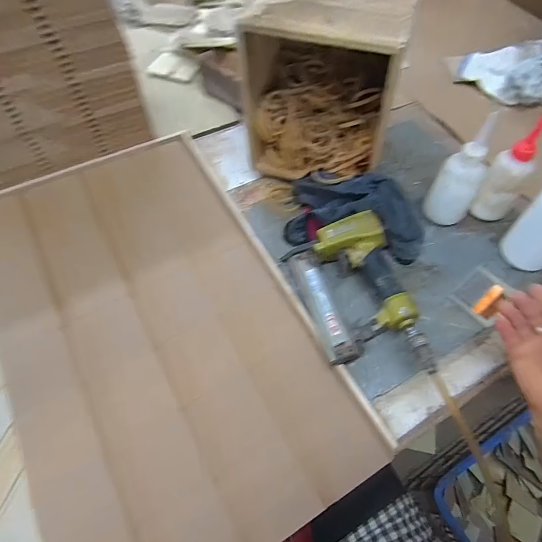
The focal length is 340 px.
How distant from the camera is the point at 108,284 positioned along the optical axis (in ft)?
1.605

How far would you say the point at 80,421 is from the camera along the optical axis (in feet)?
1.288

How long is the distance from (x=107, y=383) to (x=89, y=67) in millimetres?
421

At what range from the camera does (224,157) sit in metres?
0.638

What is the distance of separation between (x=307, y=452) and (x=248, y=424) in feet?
0.239

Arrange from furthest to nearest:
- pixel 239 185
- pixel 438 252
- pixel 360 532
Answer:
pixel 239 185
pixel 438 252
pixel 360 532

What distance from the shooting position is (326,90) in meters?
0.551

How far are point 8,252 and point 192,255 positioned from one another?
26.0 cm

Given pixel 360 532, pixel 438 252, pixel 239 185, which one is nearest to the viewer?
pixel 360 532

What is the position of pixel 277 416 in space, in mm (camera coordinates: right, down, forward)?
(8, 169, 378)

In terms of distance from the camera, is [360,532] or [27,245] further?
[27,245]

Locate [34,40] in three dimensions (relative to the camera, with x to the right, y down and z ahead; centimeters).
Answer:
(-28.2, -27.3, 48.4)

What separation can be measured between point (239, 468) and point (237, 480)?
0.012m

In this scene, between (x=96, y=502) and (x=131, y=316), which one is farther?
(x=131, y=316)

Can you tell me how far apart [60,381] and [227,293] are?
0.220 meters

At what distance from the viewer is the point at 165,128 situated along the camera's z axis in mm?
660

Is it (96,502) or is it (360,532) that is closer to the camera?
(96,502)

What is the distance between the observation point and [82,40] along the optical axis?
501mm

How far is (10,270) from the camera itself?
512mm

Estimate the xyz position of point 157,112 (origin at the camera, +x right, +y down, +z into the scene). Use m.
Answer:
(-0.200, -0.281, 0.687)

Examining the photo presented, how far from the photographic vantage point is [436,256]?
1.605 feet

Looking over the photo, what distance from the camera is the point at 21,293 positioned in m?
0.491

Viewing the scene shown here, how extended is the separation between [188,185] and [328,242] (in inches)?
9.62
